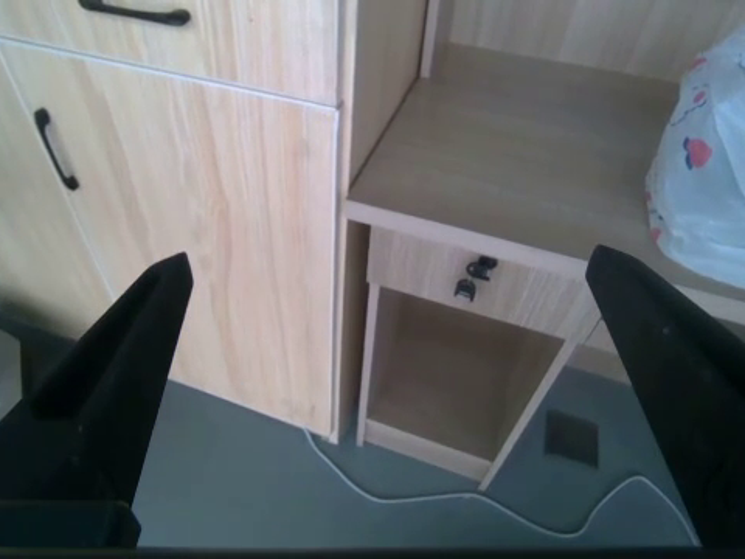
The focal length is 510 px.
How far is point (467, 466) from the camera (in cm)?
102.4
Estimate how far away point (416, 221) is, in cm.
58.0
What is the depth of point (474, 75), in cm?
77.9
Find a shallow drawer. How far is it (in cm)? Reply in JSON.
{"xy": [528, 297], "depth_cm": 61.9}
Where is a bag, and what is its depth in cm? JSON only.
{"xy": [741, 177], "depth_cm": 44.5}
